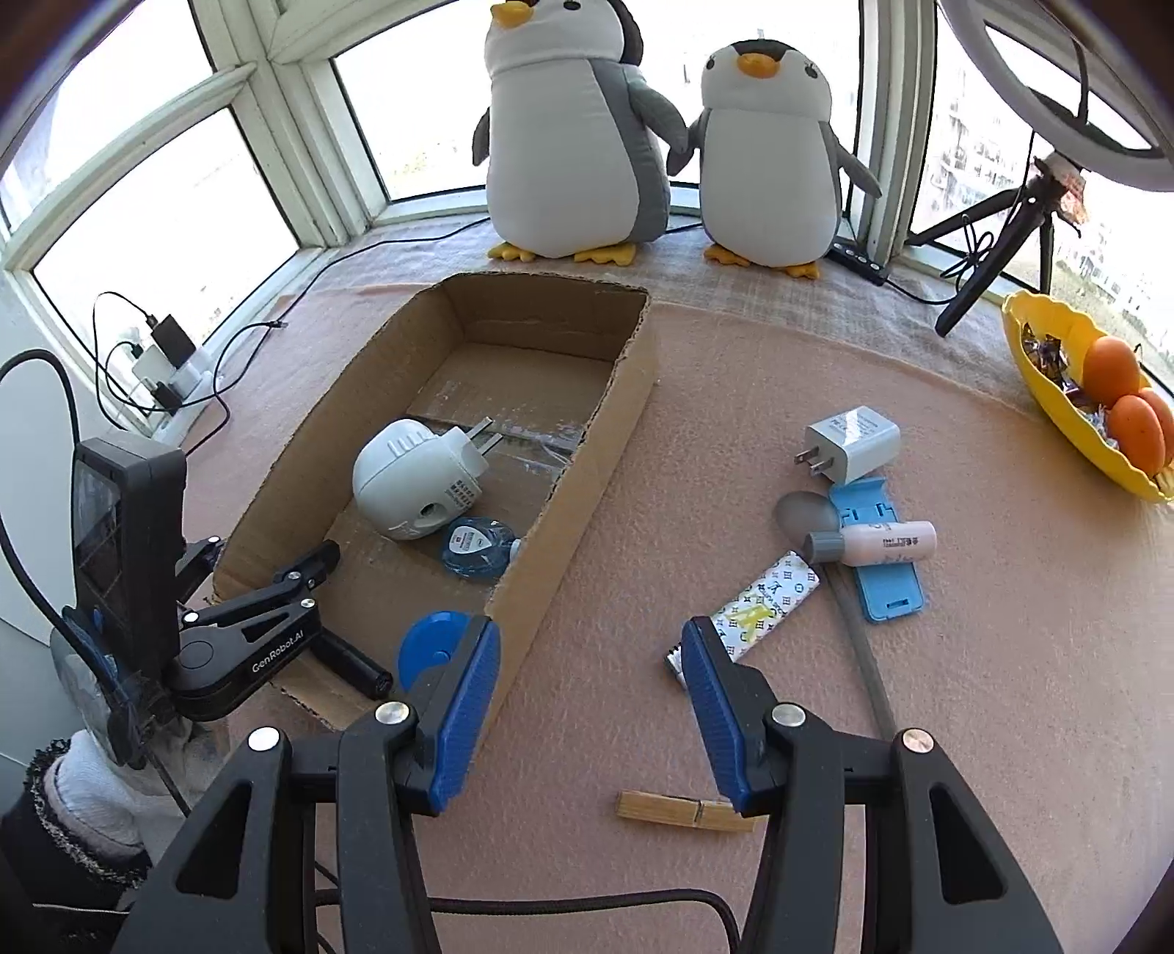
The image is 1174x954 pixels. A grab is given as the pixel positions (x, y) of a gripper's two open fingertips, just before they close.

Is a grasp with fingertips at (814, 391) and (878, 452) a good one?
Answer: No

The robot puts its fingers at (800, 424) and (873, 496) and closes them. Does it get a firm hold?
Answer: Yes

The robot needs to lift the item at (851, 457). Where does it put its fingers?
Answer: [[811, 420], [872, 496]]

